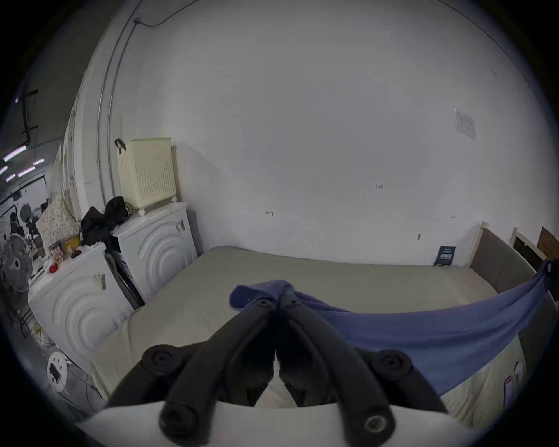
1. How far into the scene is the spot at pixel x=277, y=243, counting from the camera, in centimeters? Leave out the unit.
108.1
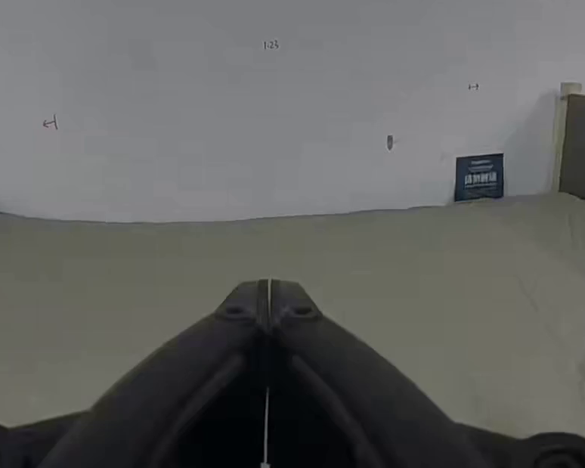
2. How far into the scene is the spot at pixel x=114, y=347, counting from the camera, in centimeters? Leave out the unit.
64.2
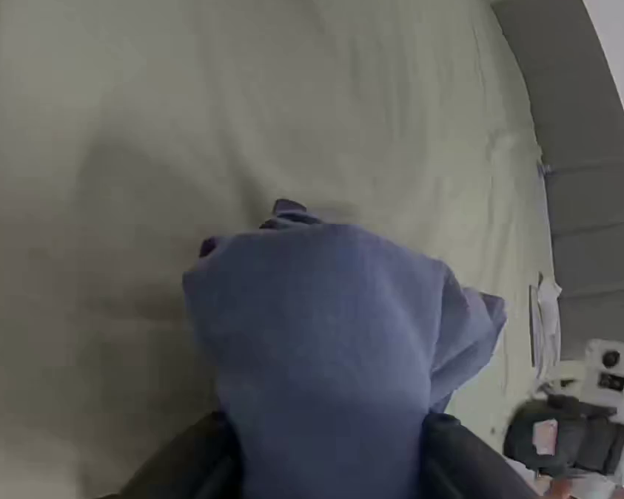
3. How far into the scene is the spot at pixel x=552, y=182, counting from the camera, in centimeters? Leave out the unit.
95.3
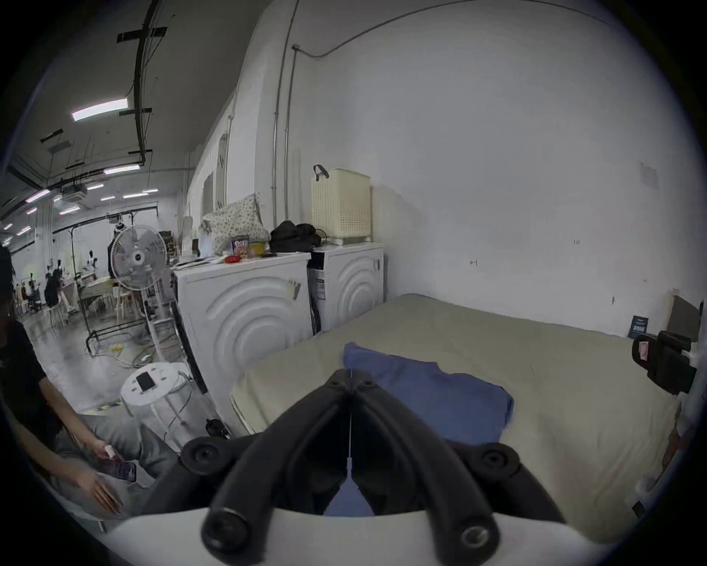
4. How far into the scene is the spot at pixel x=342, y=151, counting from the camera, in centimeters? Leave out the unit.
160.5
